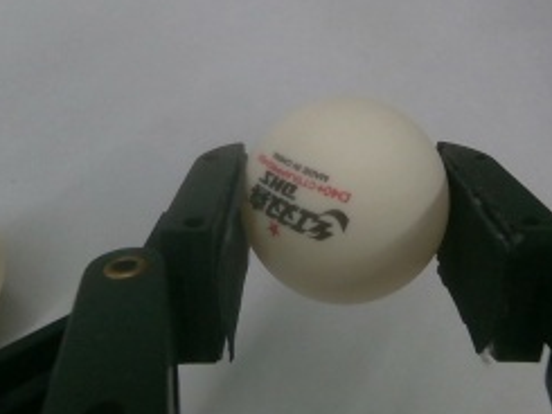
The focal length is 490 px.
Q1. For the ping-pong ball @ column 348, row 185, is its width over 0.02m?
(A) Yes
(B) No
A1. A

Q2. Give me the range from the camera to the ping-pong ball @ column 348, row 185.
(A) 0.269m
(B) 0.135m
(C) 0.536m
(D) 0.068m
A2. D

